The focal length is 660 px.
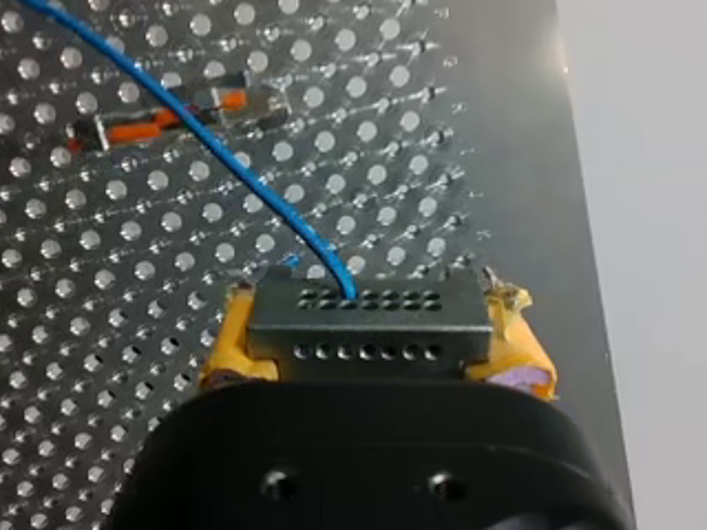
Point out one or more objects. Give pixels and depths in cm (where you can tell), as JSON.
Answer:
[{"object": "dark grey connector", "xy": [370, 321], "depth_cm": 12.0}, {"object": "blue cable", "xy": [228, 157]}]

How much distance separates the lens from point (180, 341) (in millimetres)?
333

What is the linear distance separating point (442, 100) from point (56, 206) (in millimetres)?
187

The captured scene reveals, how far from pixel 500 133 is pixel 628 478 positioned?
0.194m

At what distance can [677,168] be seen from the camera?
316 millimetres

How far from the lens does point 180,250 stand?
1.053ft

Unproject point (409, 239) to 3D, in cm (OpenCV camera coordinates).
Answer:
(2.7, -1.2, 31.6)

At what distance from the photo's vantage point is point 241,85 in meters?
0.300

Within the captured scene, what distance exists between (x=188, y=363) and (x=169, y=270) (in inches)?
1.93

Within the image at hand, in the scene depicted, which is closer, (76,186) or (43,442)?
(76,186)

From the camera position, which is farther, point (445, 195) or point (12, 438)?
point (12, 438)

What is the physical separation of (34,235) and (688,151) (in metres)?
0.314

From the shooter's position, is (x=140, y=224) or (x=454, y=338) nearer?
(x=454, y=338)

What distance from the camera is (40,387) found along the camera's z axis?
13.45 inches

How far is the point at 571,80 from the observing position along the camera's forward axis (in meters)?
0.312

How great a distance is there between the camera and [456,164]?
0.306 meters

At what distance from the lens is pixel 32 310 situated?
0.331 m

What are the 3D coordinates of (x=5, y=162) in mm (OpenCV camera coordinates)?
(-161, -48, 312)
